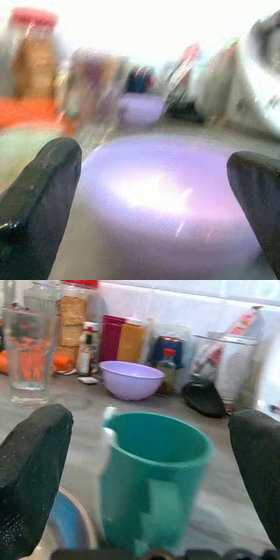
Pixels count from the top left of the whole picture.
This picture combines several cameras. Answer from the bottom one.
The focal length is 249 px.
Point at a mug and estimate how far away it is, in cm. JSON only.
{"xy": [155, 483], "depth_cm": 14.6}
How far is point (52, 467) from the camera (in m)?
0.077
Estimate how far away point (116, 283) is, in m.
0.693
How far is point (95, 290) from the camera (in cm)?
67.1
